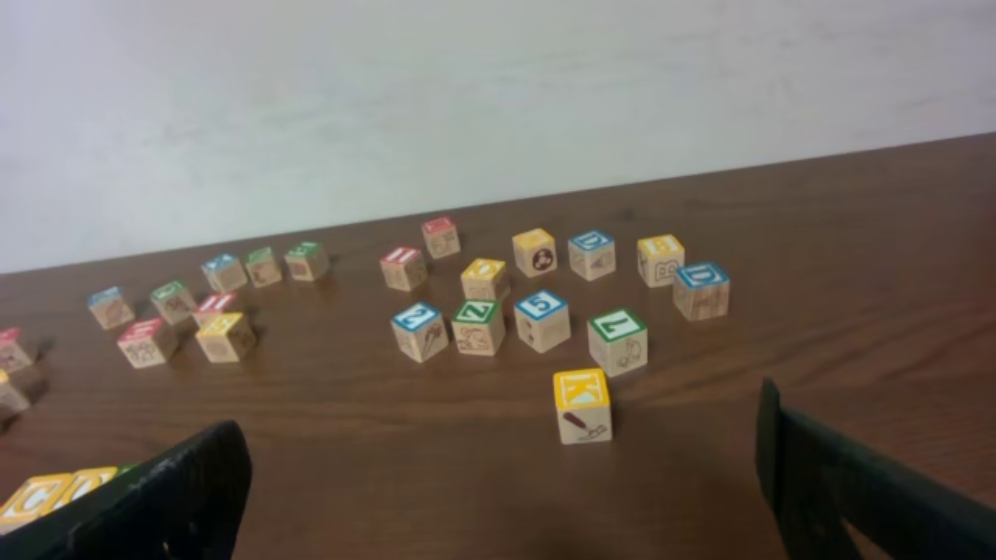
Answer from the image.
- I'm about to grab the lone yellow block. How wide is it?
- Roughly 3.1 centimetres.
- The lone yellow block is how far from the camera?
- Roughly 28.6 centimetres.
